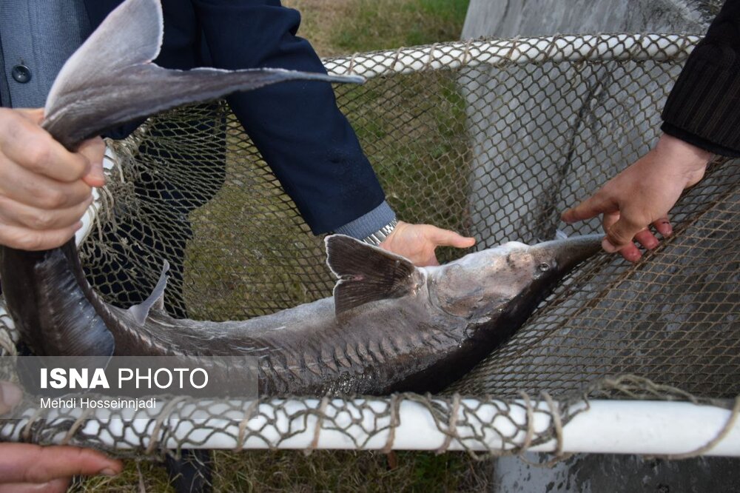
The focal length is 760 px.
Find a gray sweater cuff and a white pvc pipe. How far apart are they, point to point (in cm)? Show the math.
Gray sweater cuff: pixel (368, 222), depth ≈ 112.4 cm
White pvc pipe: pixel (513, 52), depth ≈ 119.3 cm
Difference across the image ≈ 35.5 cm
Depth difference = 119.3 - 112.4 = 6.9 cm
Straight-line distance = √(difference across the image² + depth difference²) = √(35.5² + 6.9²) = 36.2 cm
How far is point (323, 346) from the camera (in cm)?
105.6
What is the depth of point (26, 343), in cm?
88.0
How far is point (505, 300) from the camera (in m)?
1.11
